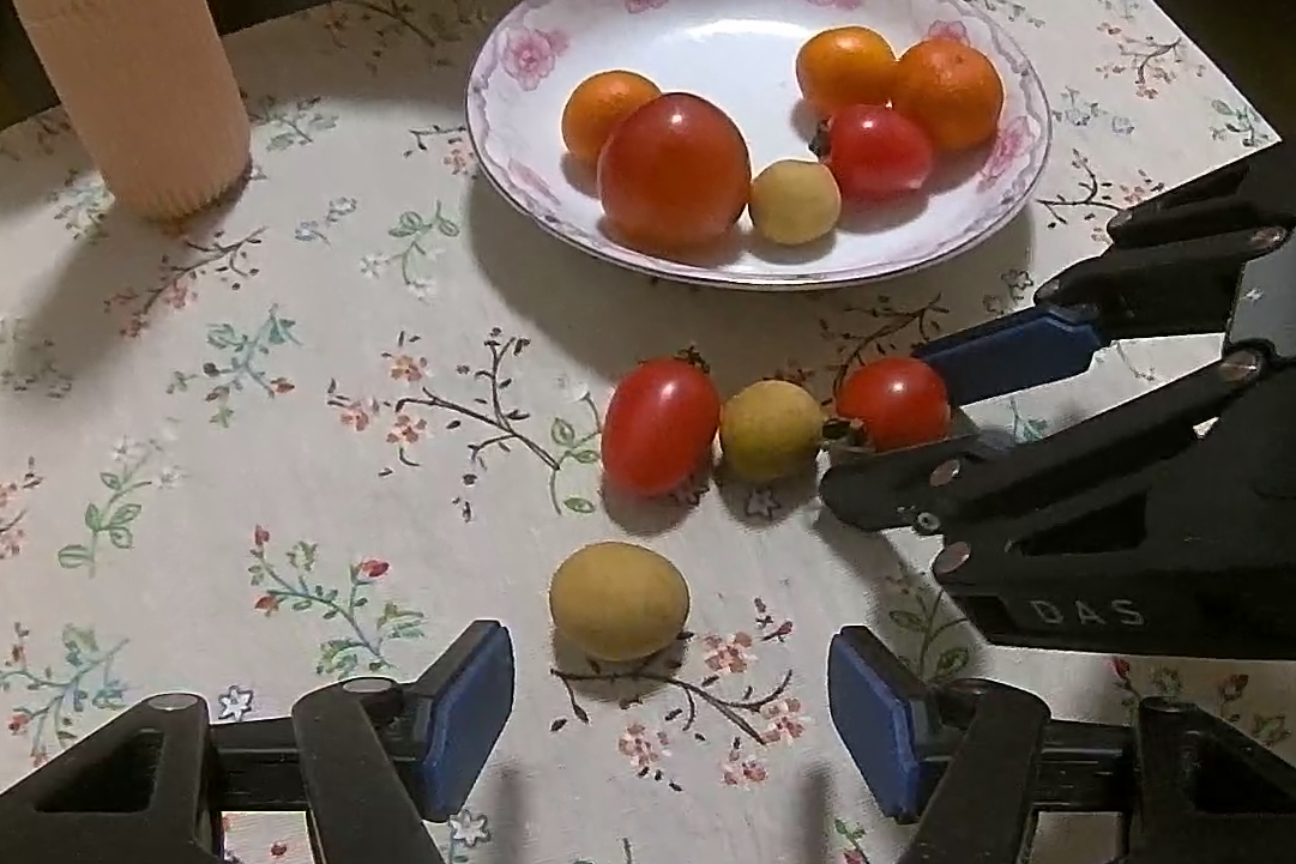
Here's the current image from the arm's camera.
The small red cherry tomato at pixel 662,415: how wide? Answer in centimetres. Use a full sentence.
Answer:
To grasp the small red cherry tomato at pixel 662,415, the gripper must open about 2.6 cm.
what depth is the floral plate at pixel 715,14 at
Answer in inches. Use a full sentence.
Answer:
In this image, the depth of the floral plate at pixel 715,14 is roughly 12.2 in.
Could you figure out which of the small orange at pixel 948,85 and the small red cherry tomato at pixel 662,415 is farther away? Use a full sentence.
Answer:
Checking the small orange at pixel 948,85 against the small red cherry tomato at pixel 662,415, the farther from the camera turns out to be the small orange.
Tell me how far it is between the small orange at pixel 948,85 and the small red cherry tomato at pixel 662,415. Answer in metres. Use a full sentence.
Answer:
The small orange at pixel 948,85 and the small red cherry tomato at pixel 662,415 are 0.137 m apart.
